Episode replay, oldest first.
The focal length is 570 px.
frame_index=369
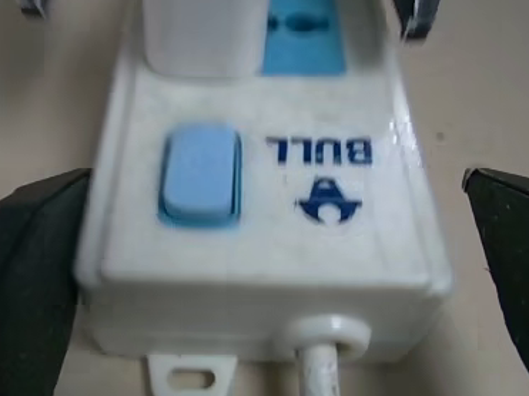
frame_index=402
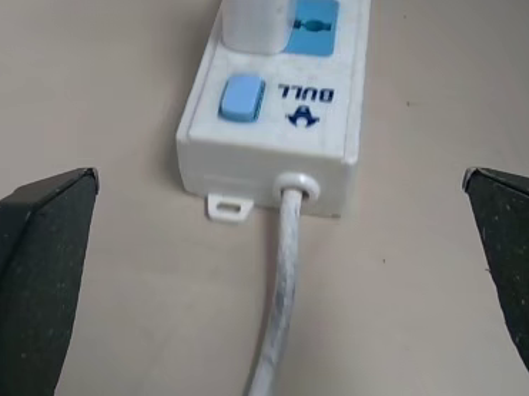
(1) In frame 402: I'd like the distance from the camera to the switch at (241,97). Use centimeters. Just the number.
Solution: 17.5
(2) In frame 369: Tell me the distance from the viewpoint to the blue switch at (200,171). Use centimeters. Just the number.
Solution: 8.9
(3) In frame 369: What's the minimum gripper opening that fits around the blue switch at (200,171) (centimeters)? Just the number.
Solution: 1.2
